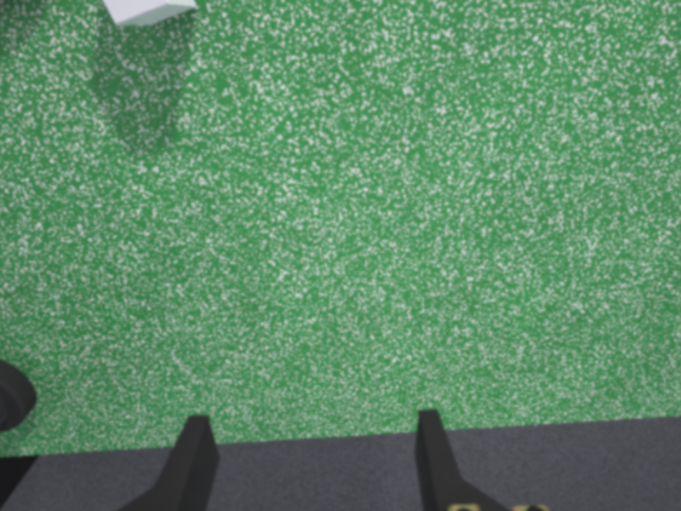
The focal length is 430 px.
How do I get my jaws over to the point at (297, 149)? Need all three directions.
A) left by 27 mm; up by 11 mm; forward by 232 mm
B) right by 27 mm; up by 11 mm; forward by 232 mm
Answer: A
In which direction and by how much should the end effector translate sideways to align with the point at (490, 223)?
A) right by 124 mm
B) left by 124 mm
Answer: A
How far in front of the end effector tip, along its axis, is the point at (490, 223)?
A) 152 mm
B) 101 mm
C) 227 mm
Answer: C
